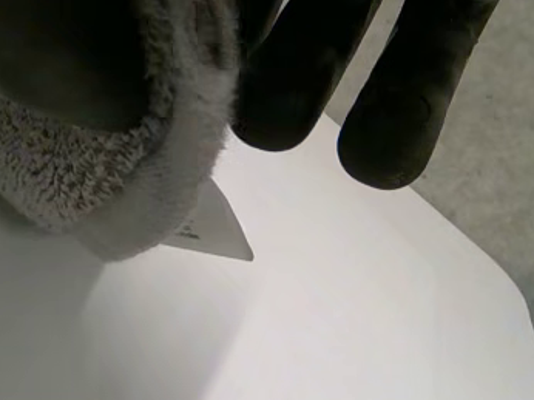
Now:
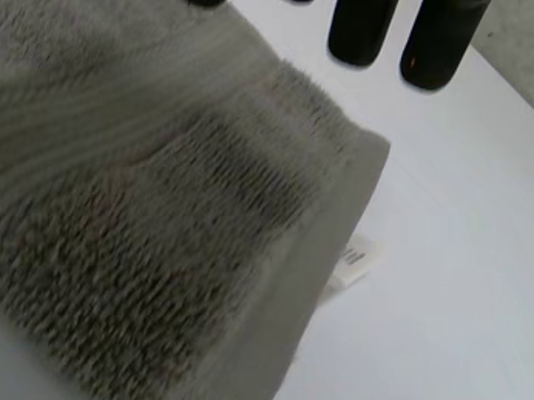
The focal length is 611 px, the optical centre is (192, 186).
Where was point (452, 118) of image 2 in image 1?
[326, 184]
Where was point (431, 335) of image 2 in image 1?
[312, 347]
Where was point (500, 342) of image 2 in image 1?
[374, 354]
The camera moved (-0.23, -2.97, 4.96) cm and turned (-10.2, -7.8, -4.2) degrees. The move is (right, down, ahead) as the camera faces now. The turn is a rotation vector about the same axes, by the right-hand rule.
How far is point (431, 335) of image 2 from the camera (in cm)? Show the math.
In image 1: (312, 347)
Lens distortion: small
Corrected for the turn = (312, 347) rotated by (10.2, 7.8, 4.2) degrees = (388, 250)
Disparity in y = 250 − 335 = -85 px
Pixels from centre = 250 − 186 = 64 px
Depth = (focal length × move down − pixels from centre × move ahead) ÷ disparity = (611 × (-2.97) − 64 × 4.96) ÷ (-85) = (-1814.67 − 317.44) ÷ (-85) = -2132.11 ÷ (-85) = 25.1 cm
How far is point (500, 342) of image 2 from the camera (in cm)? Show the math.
In image 1: (374, 354)
Lens distortion: small
Corrected for the turn = (374, 354) rotated by (10.2, 7.8, 4.2) degrees = (452, 263)
Disparity in y = 263 − 342 = -79 px
Pixels from centre = 263 − 186 = 77 px
Depth = (focal length × move down − pixels from centre × move ahead) ÷ disparity = (611 × (-2.97) − 77 × 4.96) ÷ (-79) = (-1814.67 − 381.92) ÷ (-79) = -2196.59 ÷ (-79) = 27.8 cm
